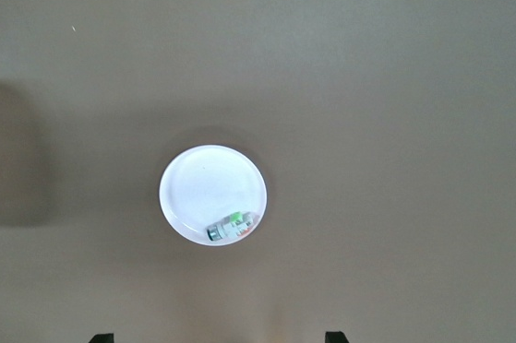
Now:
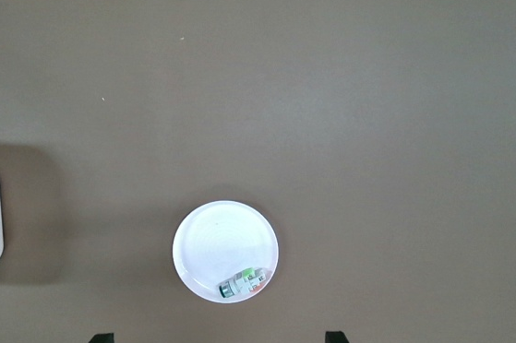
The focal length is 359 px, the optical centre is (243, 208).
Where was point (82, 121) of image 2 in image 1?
[52, 54]
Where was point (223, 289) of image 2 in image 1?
[211, 232]
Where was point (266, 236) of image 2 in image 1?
[254, 180]
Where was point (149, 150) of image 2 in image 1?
[128, 89]
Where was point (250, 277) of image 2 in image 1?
[238, 222]
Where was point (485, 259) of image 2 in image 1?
[472, 205]
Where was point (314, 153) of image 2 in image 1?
[307, 94]
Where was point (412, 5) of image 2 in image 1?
out of view
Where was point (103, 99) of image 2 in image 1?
[74, 28]
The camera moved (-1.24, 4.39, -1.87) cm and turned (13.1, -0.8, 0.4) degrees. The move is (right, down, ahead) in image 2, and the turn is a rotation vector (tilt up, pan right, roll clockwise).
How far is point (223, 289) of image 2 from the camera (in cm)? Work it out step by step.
Match in image 1: (211, 232)
Lens distortion: small
With the camera's turn undone = (211, 232) rotated by (-13.1, 0.8, -0.4) degrees = (215, 317)
Shift in y = 317 − 289 = 28 px
Pixels from centre = 317 − 208 = 109 px
Depth = (focal length × move down − pixels from centre × move ahead) / shift = (359 × 4.39 − 109 × (-1.87)) / 28 = (1576.01 − (-203.83)) / 28 = 1779.84 / 28 = 63.6 cm
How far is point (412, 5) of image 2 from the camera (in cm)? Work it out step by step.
Match in image 1: out of view, so can't triangulate
Estimated depth ≈ 57.0 cm
